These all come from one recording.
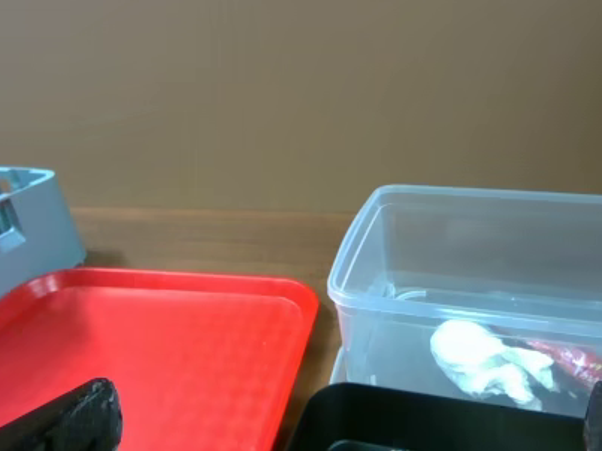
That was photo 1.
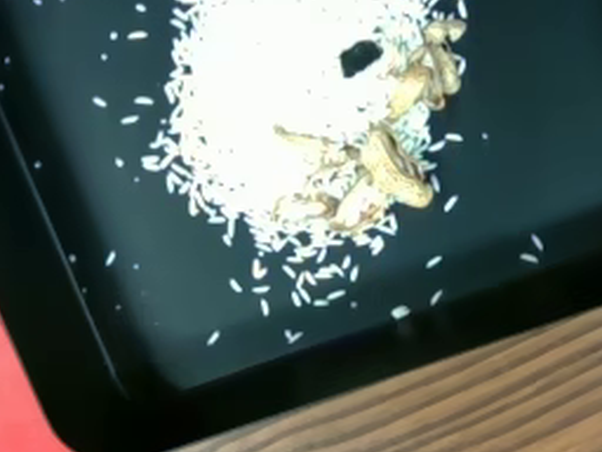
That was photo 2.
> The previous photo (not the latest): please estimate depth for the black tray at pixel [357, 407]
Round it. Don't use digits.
Thirty centimetres
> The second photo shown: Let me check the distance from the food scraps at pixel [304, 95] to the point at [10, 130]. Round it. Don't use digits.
Eleven centimetres
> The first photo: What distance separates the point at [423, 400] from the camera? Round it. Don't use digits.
Twenty-nine centimetres
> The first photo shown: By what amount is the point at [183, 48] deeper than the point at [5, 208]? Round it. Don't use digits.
Eleven centimetres
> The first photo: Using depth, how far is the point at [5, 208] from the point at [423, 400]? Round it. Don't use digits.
Forty-two centimetres
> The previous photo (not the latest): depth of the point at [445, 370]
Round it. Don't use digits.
Twenty-nine centimetres
